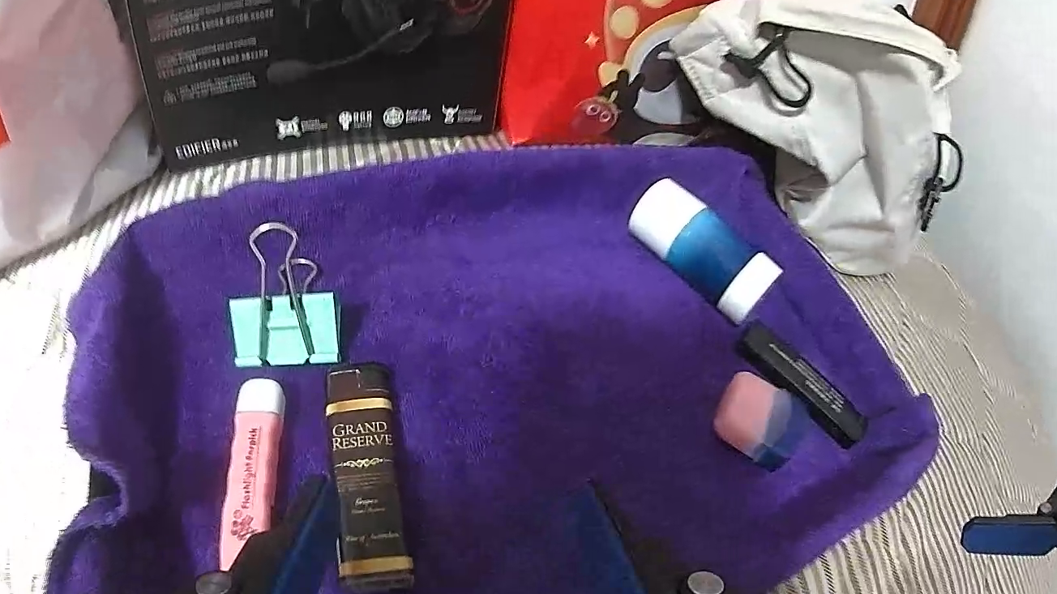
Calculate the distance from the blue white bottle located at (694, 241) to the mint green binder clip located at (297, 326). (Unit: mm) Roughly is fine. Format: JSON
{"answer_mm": 177}
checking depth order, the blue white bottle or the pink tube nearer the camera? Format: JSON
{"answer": "pink tube"}
